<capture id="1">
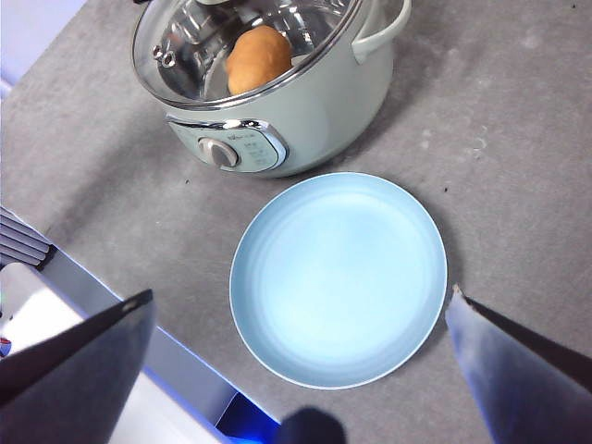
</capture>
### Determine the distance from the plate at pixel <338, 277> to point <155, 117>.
0.362 metres.

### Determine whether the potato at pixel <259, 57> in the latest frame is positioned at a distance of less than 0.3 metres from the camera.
No.

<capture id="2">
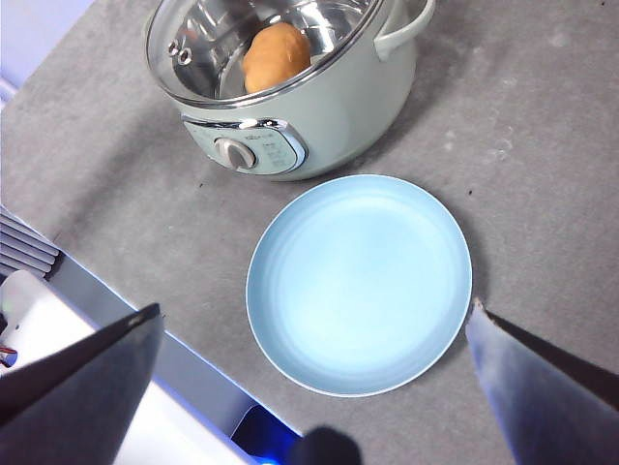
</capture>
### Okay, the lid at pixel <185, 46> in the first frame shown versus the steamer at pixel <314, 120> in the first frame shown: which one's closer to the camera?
The steamer.

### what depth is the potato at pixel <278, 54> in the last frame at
0.405 metres.

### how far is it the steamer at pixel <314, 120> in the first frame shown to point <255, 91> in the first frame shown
0.064 metres.

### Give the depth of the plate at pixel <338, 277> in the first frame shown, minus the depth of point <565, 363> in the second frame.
0.296 metres.

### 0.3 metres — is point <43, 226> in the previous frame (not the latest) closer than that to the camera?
No.

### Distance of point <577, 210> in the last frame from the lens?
0.359 metres.

